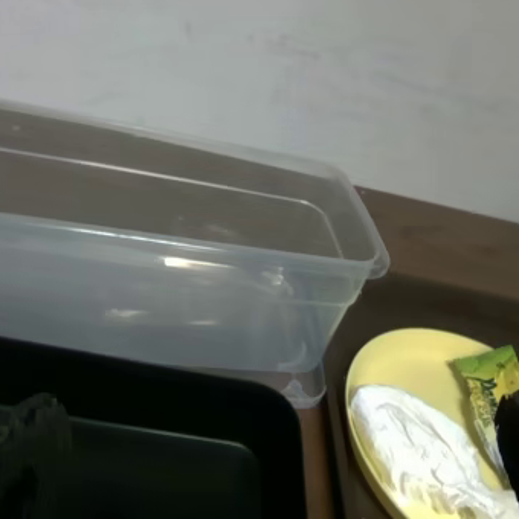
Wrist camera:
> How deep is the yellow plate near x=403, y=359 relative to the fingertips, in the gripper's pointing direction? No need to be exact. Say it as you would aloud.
twenty-two centimetres
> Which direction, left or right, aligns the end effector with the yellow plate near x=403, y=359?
right
